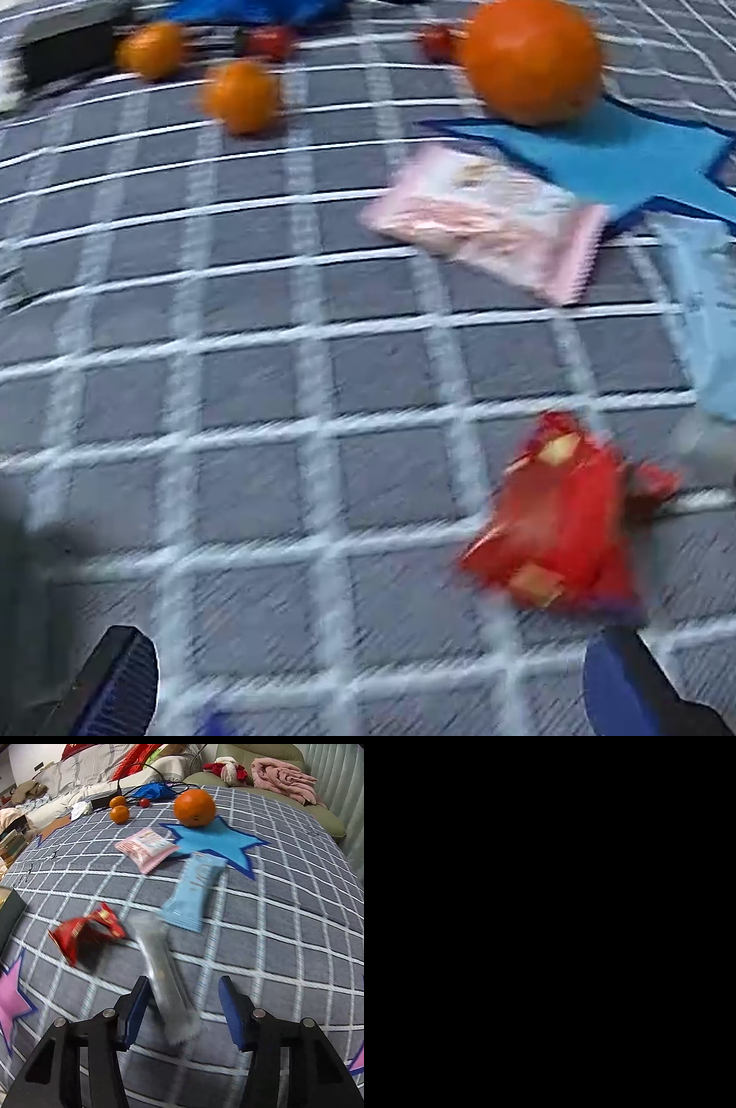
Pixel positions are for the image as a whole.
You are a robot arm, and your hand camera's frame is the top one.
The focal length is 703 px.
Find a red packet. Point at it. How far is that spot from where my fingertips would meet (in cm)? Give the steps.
Where the fingertips would meet: pixel (368, 637), depth ≈ 13.1 cm
Red packet: pixel (558, 528), depth ≈ 16.5 cm
Forward = object depth - fingertip depth = 16.5 - 13.1 = 3.4 cm
Right of the fingertips ≈ 4.6 cm
Down from the fingertips ≈ -1.7 cm
Straight-line distance = √(forward² + right² + down²) = √(3.4² + 4.6² + (-1.7)²) = 6.0 cm
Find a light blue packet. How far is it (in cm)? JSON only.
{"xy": [729, 327], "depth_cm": 21.4}
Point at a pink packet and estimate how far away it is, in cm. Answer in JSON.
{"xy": [484, 220], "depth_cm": 23.8}
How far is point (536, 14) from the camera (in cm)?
26.0
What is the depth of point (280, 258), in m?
0.25
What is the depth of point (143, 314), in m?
0.24
